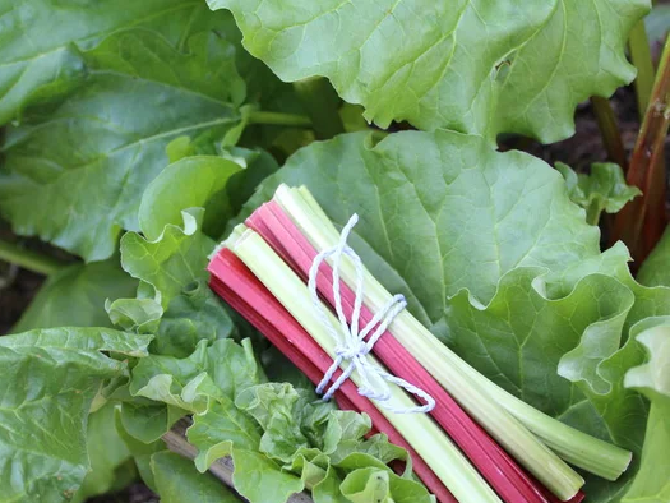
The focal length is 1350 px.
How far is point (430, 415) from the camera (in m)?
0.811
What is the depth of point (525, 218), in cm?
83.5
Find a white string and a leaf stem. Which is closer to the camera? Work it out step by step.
White string: pixel (357, 337), depth ≈ 80.8 cm
Leaf stem: pixel (642, 65), depth ≈ 99.4 cm
Compare the depths: 80.8 < 99.4
Answer: white string
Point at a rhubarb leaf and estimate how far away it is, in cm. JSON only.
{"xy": [495, 270], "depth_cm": 83.6}
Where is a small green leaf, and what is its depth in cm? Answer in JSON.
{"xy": [118, 130], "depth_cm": 96.2}
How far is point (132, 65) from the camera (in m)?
0.949
